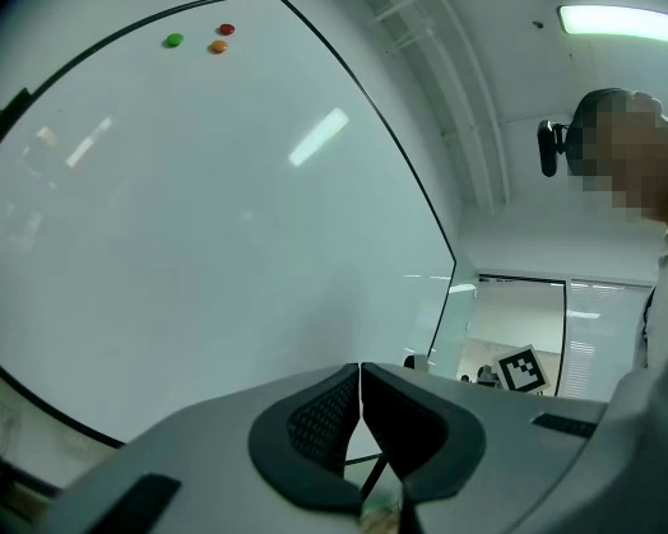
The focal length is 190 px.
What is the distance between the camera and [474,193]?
83.26 inches

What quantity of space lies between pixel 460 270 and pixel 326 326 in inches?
61.91

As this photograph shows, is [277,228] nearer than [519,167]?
Yes

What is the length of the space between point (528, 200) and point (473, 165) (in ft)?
3.26

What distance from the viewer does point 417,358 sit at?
0.852 feet

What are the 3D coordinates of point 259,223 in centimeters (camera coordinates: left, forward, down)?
(11.5, 28.9, -6.7)

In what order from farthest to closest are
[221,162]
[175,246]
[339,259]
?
[339,259] > [221,162] > [175,246]

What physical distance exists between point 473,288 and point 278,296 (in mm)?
2064

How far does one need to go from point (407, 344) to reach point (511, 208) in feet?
8.49

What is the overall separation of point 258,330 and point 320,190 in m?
0.27

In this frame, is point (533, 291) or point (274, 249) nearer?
point (274, 249)

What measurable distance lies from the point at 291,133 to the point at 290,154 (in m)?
0.04

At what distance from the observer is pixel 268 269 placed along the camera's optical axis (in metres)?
0.30

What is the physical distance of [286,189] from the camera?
1.028ft

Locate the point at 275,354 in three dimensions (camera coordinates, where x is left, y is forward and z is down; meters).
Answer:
(0.101, 0.307, 0.149)

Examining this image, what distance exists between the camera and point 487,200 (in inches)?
74.28

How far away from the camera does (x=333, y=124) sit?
0.37 metres

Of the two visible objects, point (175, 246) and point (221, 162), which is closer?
point (175, 246)

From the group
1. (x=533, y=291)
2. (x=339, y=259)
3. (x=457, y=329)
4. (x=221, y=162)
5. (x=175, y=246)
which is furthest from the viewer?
(x=533, y=291)

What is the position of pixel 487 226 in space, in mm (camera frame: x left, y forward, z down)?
(-1908, 1963, -535)

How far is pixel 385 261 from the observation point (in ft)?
1.58

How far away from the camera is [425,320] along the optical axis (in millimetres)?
643

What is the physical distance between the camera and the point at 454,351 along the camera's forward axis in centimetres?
135.5
